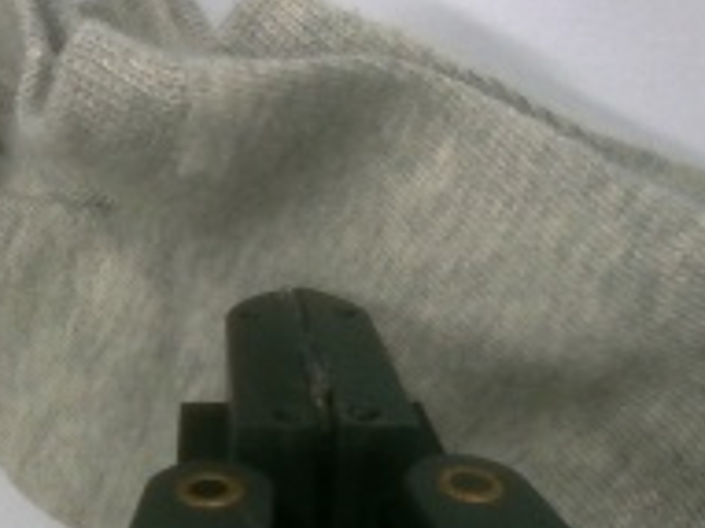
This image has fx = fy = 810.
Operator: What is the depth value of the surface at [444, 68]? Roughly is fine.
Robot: 12 centimetres.
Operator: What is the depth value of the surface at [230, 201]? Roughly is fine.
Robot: 10 centimetres.
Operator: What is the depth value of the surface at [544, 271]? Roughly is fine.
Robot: 9 centimetres.
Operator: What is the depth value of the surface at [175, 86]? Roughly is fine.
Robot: 10 centimetres.
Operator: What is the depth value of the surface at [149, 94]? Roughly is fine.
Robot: 10 centimetres.
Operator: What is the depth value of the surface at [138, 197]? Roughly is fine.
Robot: 10 centimetres.
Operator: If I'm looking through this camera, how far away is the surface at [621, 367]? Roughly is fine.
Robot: 9 centimetres.
